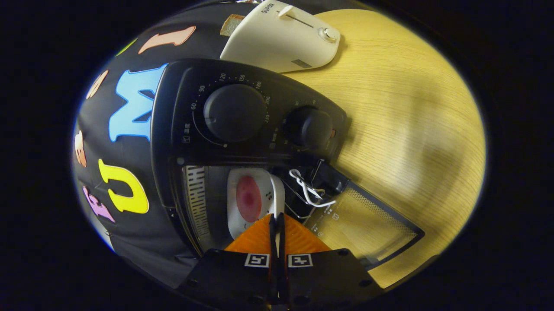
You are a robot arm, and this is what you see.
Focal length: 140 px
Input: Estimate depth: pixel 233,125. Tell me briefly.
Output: It's 3.0 inches away.
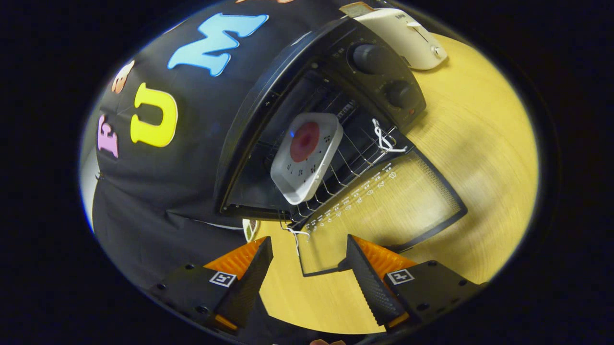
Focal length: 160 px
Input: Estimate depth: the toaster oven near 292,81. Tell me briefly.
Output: It's 3.9 inches away.
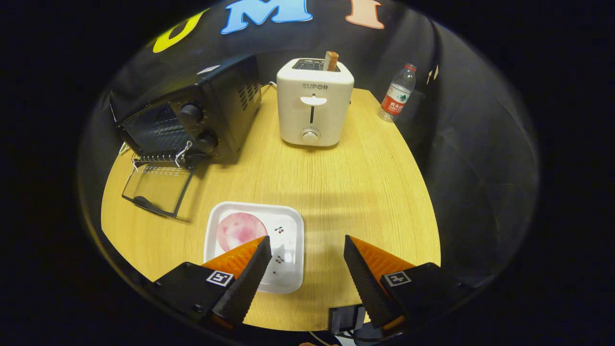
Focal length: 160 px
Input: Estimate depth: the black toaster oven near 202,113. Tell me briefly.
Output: It's 6.3 inches away.
